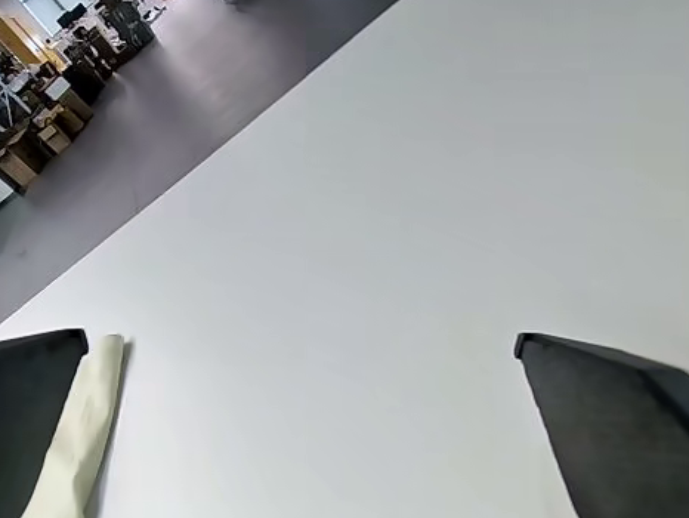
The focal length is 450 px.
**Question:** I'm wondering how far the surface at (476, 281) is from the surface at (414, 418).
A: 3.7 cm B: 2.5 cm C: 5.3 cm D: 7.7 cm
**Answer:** D

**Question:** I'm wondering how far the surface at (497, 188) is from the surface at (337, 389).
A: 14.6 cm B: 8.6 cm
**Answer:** A

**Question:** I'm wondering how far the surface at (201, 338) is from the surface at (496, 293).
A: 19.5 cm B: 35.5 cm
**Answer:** A

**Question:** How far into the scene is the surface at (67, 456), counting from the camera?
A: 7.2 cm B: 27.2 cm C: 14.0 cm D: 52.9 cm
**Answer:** B

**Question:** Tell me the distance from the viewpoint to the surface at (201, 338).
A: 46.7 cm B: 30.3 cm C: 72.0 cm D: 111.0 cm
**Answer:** B

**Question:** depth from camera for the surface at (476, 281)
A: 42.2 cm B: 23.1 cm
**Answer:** B

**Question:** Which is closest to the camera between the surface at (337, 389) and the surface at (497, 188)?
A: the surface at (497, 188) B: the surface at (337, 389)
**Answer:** B

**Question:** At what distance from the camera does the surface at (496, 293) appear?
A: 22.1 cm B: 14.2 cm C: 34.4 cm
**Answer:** A

